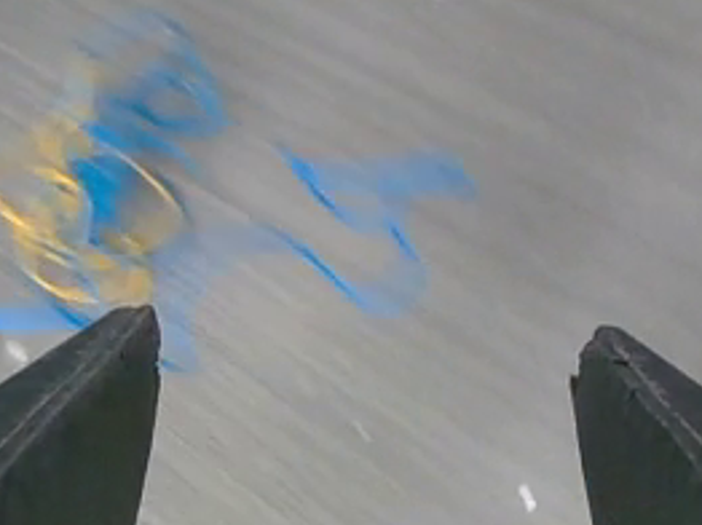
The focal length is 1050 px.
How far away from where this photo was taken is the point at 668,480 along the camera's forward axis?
0.330ft

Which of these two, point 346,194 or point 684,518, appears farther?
point 346,194

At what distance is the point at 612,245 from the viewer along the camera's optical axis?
1.489 ft

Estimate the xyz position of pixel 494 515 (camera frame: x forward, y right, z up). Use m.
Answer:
(0.457, 0.062, -0.109)

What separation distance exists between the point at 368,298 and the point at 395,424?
0.194 ft

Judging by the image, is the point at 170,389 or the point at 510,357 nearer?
the point at 510,357

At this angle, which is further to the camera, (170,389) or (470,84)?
(170,389)

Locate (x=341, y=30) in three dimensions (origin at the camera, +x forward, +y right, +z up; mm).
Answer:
(517, -4, 115)

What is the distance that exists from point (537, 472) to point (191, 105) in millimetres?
252

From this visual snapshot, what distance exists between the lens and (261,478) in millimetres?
499

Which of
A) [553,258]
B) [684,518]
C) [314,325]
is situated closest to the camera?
[684,518]

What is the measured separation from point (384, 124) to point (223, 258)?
104mm

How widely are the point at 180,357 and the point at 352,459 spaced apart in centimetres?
10.3

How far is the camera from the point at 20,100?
583 mm

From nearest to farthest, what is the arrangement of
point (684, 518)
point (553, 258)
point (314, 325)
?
point (684, 518) < point (553, 258) < point (314, 325)

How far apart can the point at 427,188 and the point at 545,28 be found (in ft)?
0.302

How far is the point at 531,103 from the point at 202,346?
19.8cm

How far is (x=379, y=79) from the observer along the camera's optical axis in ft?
1.659

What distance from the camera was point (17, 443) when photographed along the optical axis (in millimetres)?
96

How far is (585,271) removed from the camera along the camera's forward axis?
45.7cm

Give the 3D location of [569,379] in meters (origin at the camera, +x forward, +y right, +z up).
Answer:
(0.450, 0.094, -0.050)

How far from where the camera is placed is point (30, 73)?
0.584 m

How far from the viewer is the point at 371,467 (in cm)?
48.0
